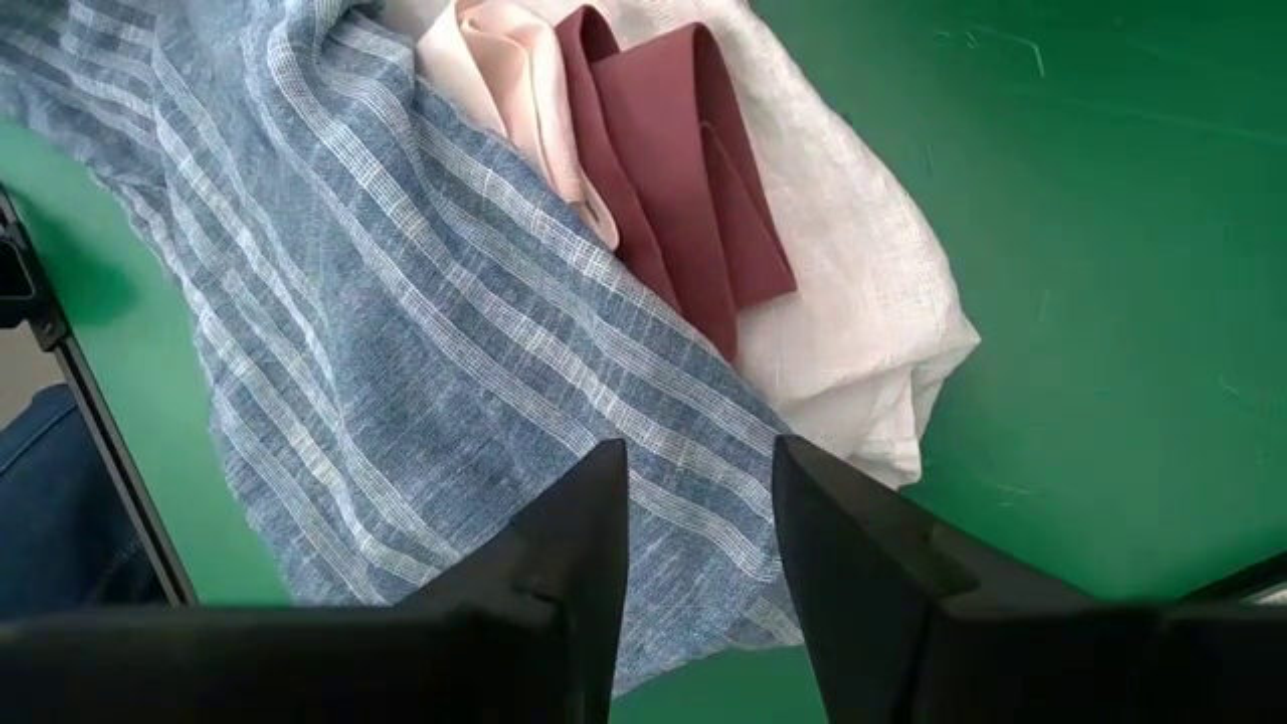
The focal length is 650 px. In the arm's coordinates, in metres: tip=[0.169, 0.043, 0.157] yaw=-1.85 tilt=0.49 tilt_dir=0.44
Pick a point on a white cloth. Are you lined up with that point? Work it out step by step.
White cloth: at (845, 302)
Spot straight below the gripper: (785, 422)
Offset right in the image ≈ 0.019 m
Offset up in the image ≈ 0.039 m
Image right, in the arm's axes = (cos(yaw), sin(yaw)) = (cos(-1.85), sin(-1.85)) = (-0.276, -0.961)
Image up, in the arm's axes = (-sin(yaw), cos(yaw)) = (0.961, -0.276)
Move = offset right × image right + offset up × image up = 0.019 × (-0.276, -0.961) + 0.039 × (0.961, -0.276) = (0.032, -0.029) m
Goal = tip + move = (0.169, 0.043) + (0.032, -0.029) = (0.201, 0.014) m
Distance to move = √(0.032² + (-0.029)²) = 0.043 m
Lined up (within 0.02 m)? 0.043 ≥ 0.02, so no
